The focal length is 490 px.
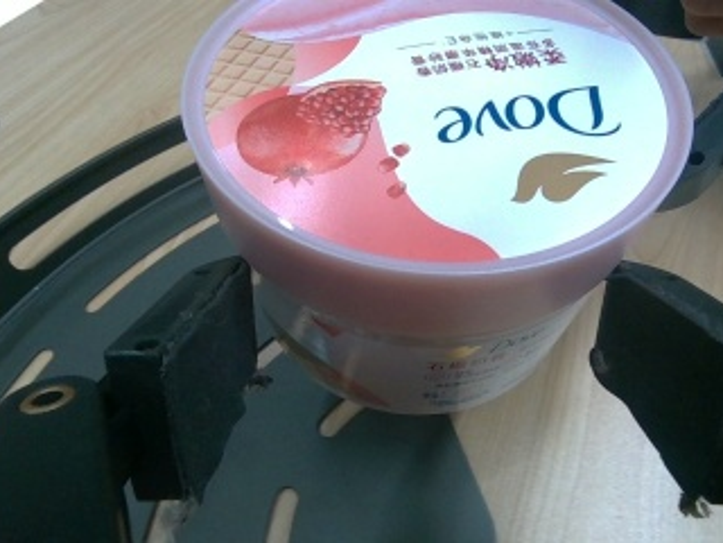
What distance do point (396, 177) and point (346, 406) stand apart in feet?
0.427

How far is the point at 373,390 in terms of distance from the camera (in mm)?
99

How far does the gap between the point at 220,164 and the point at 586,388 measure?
0.533 feet

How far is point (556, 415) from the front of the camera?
177 mm

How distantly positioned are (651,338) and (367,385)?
52 millimetres

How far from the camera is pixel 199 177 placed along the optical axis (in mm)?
261

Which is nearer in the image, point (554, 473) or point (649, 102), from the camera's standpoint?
point (649, 102)

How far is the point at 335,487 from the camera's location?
16.8 centimetres

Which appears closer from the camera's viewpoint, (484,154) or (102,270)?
(484,154)

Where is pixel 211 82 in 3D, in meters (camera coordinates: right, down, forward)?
(-0.025, -0.032, 0.084)

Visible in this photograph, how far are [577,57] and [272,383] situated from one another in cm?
15.4

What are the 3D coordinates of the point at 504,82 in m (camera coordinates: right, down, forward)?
(0.024, -0.032, 0.082)

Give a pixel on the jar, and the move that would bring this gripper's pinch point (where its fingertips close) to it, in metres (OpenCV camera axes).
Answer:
[434,159], offset (-0.003, -0.025, -0.039)

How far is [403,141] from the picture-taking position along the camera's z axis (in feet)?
0.250

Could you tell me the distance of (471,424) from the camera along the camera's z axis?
0.584ft

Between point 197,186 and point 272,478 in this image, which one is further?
point 197,186

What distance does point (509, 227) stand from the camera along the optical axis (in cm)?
6.7

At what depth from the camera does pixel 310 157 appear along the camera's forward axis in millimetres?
75
